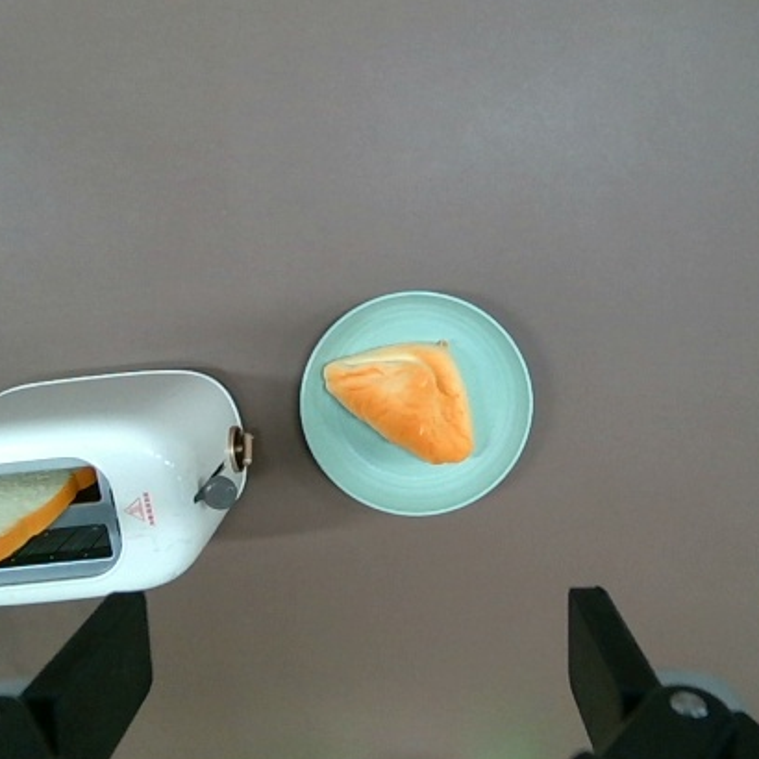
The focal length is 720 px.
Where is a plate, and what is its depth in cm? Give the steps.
Location: (387, 478)
Edge pixels: (300, 403), (532, 403)
Size in pixels = 532 − 300 = 232 px
Physical size ≈ 20.1 cm
Distance from the camera = focal length × physical size / size in pixels = 720 × 20.1 / 232 = 62.4 cm
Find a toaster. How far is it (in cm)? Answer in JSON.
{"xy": [165, 445], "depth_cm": 49.1}
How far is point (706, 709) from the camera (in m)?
0.093
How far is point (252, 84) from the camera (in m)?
0.590
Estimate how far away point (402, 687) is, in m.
0.690
